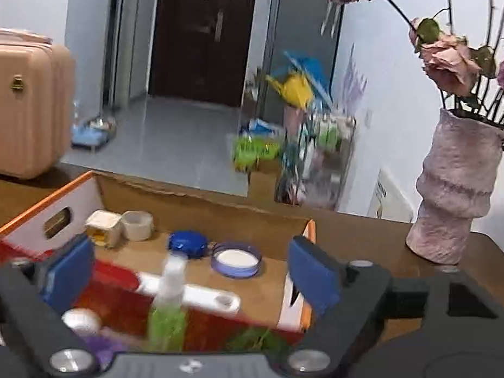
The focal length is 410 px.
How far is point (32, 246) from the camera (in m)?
0.448
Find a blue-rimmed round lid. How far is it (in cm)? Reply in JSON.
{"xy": [236, 259], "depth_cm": 52.0}
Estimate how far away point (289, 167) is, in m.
2.516
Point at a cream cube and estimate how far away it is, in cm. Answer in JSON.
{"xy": [103, 226], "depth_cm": 52.3}
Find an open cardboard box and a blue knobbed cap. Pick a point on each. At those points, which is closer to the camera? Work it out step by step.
Open cardboard box: at (39, 228), depth ≈ 46.4 cm
Blue knobbed cap: at (187, 243), depth ≈ 53.6 cm
Compare the depths: 46.4 < 53.6
Answer: open cardboard box
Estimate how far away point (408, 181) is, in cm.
125.3
